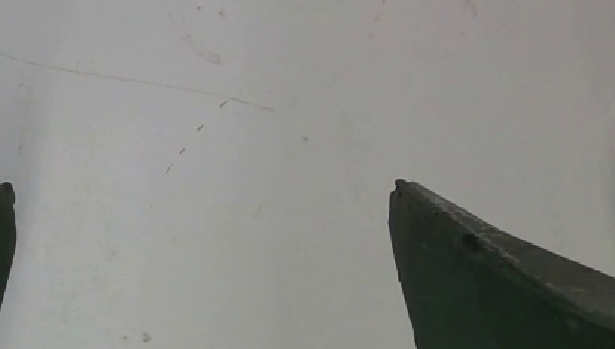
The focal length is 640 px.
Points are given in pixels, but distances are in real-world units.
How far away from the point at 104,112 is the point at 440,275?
7.42 inches

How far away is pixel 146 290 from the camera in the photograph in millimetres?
259

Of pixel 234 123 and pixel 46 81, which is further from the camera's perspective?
pixel 234 123

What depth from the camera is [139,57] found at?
11.29 inches

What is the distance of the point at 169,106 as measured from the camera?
28.8 cm

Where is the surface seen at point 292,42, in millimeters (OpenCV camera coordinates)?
(-9, -71, 343)

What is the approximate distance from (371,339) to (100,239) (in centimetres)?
13.9

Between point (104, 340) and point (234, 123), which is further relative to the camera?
point (234, 123)

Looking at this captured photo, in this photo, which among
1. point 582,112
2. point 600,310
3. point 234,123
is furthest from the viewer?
point 582,112

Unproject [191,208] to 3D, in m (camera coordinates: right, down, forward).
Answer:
(-0.052, 0.015, 0.281)

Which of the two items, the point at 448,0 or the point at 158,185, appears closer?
the point at 158,185

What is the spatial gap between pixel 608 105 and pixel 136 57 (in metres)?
0.364

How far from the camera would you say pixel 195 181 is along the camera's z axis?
0.286m

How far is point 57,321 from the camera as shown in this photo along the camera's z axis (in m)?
0.235

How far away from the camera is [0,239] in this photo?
0.132 metres

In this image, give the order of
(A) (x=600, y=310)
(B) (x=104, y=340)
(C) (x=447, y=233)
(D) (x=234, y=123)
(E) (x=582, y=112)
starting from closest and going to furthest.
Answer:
1. (A) (x=600, y=310)
2. (C) (x=447, y=233)
3. (B) (x=104, y=340)
4. (D) (x=234, y=123)
5. (E) (x=582, y=112)

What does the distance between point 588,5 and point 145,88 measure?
0.395m

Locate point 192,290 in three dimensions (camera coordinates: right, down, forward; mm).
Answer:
(-49, 48, 271)

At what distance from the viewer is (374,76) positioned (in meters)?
0.371

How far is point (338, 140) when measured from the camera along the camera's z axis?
1.118 ft

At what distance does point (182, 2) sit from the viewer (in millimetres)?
310

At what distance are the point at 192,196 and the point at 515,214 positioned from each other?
8.24 inches
